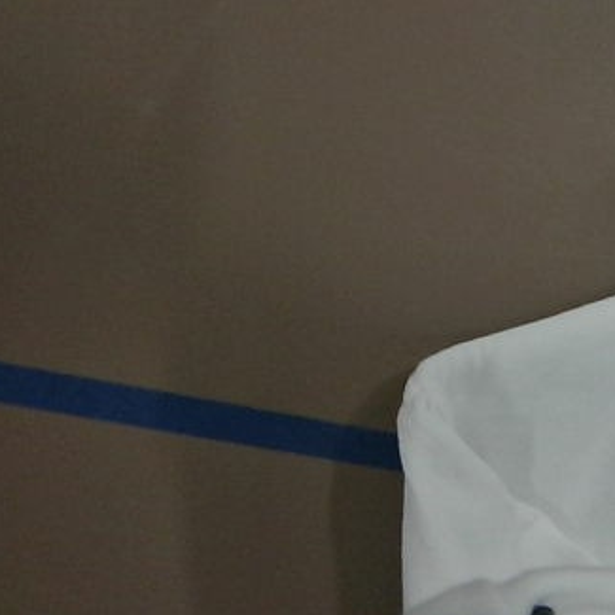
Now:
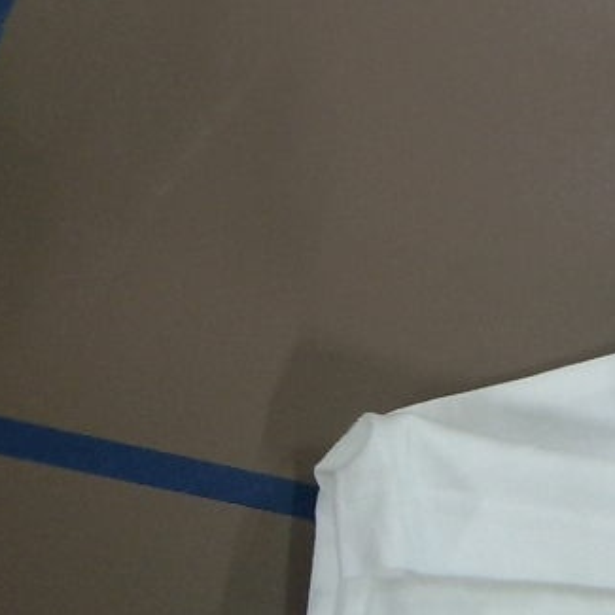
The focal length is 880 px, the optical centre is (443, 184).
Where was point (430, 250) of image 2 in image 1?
[443, 177]
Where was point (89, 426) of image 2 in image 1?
[80, 373]
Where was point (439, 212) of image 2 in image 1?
[452, 137]
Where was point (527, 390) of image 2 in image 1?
[551, 324]
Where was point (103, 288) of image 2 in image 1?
[88, 222]
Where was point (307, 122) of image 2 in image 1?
[306, 40]
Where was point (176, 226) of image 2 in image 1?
[168, 153]
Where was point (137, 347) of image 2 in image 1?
[129, 285]
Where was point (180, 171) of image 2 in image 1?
[169, 93]
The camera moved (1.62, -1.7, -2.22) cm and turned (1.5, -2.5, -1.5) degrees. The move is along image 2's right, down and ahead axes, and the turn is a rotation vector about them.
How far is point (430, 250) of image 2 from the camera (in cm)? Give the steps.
Match in image 1: (443, 177)
Lens distortion: small
With the camera's turn undone = (443, 177) rotated by (-1.5, 2.5, 1.5) degrees = (481, 201)
Disparity in x = 481 − 430 = 51 px
Pixels from centre = 481 − 443 = 38 px
Depth = (focal length × move right − pixels from centre × move ahead) / disparity = (880 × 1.62 − 38 × (-2.22)) / 51 = (1425.6 − (-84.36)) / 51 = 1509.96 / 51 = 29.6 cm
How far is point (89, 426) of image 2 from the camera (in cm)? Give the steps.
Match in image 1: (80, 373)
Lens distortion: small
With the camera's turn undone = (80, 373) rotated by (-1.5, 2.5, 1.5) degrees = (117, 385)
Disparity in y = 385 − 426 = -41 px
Pixels from centre = 385 − 184 = 201 px
Depth = (focal length × move down − pixels from centre × move ahead) / disparity = (880 × (-1.7) − 201 × (-2.22)) / (-41) = (-1496 − (-446.22)) / (-41) = -1049.78 / (-41) = 25.6 cm
